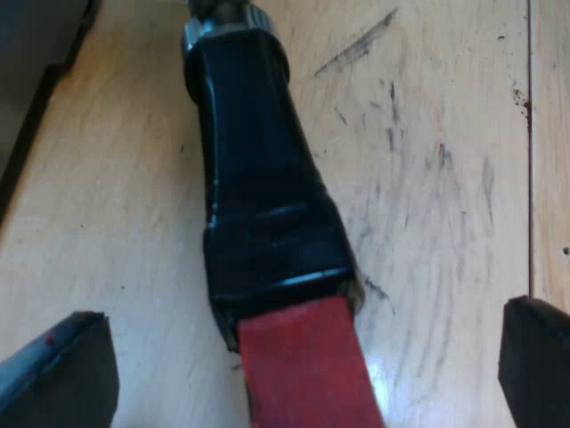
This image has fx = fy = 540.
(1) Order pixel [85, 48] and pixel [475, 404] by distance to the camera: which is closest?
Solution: pixel [475, 404]
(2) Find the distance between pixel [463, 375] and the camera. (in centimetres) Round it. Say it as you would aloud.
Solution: twenty-three centimetres
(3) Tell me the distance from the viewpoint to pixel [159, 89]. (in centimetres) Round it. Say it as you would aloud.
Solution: twenty-nine centimetres
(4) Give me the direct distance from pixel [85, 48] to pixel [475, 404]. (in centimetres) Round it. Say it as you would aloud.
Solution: twenty-seven centimetres
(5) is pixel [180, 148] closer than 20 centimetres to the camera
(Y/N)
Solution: N
